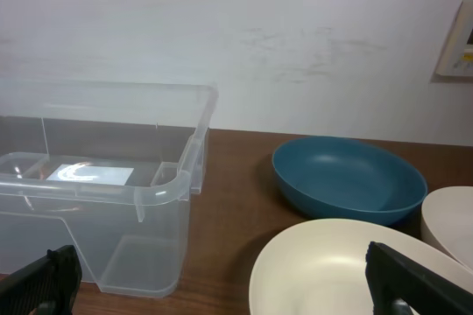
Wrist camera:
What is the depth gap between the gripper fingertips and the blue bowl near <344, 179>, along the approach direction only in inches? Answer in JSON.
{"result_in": 12.9}
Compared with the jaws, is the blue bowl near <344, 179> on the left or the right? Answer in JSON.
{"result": "right"}
